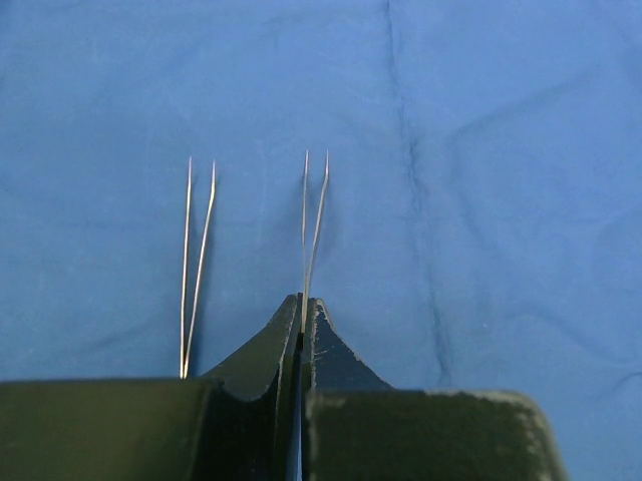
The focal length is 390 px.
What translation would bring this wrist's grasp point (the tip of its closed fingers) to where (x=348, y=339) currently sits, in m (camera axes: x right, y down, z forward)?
(0.018, 0.020, 0.034)

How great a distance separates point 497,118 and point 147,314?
213mm

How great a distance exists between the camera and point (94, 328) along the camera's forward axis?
0.17 m

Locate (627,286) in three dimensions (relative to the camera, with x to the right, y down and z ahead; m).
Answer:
(0.164, 0.023, 0.212)

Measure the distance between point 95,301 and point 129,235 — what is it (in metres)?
0.03

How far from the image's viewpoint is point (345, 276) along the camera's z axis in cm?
19.0

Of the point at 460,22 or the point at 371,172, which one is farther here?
the point at 460,22

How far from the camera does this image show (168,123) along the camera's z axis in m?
0.19

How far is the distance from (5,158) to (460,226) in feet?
0.73

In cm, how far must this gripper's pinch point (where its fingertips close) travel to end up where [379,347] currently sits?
5.4

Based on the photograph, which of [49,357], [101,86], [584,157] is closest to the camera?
[49,357]

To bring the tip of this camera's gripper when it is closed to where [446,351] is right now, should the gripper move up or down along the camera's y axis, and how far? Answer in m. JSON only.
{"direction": "down", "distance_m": 0.027}

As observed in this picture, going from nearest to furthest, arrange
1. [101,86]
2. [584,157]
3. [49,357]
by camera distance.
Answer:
[49,357]
[101,86]
[584,157]

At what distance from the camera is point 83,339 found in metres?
0.17

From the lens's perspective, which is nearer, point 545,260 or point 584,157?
point 545,260

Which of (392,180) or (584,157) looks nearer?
(392,180)

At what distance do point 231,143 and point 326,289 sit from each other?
87 mm

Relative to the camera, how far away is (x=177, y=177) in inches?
7.43

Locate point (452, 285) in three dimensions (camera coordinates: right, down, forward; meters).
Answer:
(0.063, 0.021, 0.197)

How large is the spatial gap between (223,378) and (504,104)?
0.23m

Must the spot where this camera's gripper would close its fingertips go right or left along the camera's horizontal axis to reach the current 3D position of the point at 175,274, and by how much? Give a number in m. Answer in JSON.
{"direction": "left", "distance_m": 0.061}

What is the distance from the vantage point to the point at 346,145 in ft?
0.68

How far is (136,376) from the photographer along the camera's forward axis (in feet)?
0.54

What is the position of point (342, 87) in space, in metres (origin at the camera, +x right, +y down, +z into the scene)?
(0.008, -0.086, 0.215)

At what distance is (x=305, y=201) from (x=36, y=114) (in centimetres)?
13.5

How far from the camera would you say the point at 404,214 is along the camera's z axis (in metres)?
0.20

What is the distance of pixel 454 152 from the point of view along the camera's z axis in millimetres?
216
